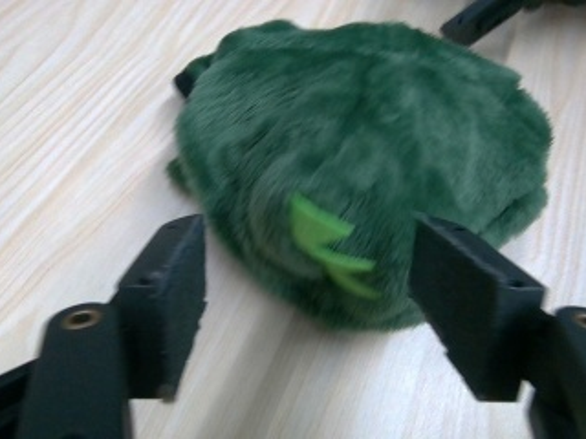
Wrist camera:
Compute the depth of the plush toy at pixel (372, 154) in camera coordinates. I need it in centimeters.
13.1cm.

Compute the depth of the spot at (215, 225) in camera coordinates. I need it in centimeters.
16.7cm.

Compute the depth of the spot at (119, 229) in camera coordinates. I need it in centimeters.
17.9cm.

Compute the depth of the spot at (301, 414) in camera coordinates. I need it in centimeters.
15.1cm.

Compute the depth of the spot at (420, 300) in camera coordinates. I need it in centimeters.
9.8cm.

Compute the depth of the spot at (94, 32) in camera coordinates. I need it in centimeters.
24.0cm.

